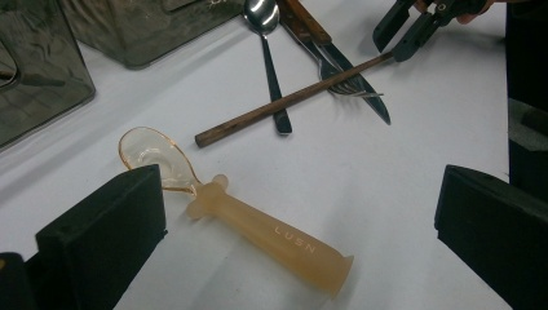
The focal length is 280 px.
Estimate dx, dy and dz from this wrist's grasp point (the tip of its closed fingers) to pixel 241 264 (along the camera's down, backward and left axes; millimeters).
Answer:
(44, -17, 25)

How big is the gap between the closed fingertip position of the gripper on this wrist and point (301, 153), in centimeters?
6.7

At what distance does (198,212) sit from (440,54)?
0.295 meters

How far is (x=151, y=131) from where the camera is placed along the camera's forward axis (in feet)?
0.568

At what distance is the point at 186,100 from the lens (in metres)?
0.195

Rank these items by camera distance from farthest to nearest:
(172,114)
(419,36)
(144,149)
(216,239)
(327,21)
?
(327,21)
(419,36)
(172,114)
(144,149)
(216,239)

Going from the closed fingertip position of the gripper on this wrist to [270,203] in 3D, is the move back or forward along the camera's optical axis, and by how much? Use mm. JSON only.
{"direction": "forward", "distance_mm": 39}

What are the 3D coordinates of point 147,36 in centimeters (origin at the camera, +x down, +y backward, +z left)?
(-8.4, -20.0, 8.9)

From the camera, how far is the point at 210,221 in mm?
140

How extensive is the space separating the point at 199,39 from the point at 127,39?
7.0cm

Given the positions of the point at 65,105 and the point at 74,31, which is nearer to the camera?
the point at 65,105

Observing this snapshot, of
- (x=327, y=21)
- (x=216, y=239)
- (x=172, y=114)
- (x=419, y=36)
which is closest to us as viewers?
(x=216, y=239)

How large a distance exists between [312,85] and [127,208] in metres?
0.176

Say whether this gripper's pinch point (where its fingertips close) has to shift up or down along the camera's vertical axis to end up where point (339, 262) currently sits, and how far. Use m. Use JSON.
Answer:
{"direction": "down", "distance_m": 0.039}

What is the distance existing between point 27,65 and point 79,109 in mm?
39

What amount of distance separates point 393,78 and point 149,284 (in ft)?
0.794

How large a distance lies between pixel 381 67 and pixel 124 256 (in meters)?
0.257

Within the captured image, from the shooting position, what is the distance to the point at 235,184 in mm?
156

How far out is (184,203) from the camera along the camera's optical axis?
5.70 inches

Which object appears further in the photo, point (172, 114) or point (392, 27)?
point (392, 27)

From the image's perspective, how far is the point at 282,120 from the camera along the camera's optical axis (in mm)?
190

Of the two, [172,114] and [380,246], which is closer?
[380,246]

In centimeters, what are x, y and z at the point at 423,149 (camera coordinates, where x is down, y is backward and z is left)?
(-0.3, -19.6, -10.6)

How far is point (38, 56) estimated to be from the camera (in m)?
0.144

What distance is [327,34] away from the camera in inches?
10.49

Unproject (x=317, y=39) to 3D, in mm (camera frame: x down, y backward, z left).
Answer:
(-107, -259, -41)

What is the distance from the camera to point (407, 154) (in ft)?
0.624
